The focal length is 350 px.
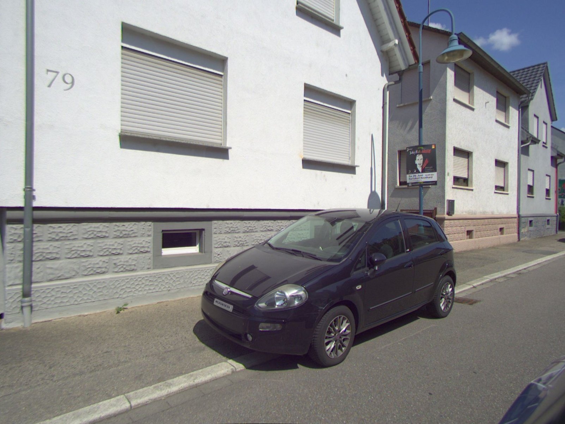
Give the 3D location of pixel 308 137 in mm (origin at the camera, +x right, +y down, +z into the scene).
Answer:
(535, -1491, 7375)

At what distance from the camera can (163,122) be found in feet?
17.1

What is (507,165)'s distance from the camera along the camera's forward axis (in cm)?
1640

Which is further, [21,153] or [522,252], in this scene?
[522,252]

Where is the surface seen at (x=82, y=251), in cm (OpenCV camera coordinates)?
(-263, 50, 445)

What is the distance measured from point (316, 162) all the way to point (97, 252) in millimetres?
4494

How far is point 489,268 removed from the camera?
916cm

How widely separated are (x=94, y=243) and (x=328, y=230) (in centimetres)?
339

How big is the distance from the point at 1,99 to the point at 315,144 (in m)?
5.40

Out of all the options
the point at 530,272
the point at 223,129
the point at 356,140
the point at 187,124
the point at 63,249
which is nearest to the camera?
the point at 63,249

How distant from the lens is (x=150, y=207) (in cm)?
503

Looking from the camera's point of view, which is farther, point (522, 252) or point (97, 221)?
point (522, 252)

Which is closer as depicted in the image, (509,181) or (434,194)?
(434,194)

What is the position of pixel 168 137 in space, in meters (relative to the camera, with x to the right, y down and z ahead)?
(-1.77, -1.11, 5.33)

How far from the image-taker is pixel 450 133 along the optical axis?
11982 mm

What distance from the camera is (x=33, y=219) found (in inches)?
159

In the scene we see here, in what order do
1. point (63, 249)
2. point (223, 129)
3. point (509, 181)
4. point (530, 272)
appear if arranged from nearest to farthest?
point (63, 249)
point (223, 129)
point (530, 272)
point (509, 181)

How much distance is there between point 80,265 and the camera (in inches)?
174

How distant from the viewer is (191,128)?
5551mm

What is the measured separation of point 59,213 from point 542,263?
40.2 ft

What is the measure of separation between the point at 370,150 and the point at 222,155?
4.23 m

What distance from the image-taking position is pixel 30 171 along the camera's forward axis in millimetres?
3884

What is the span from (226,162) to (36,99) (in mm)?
2768
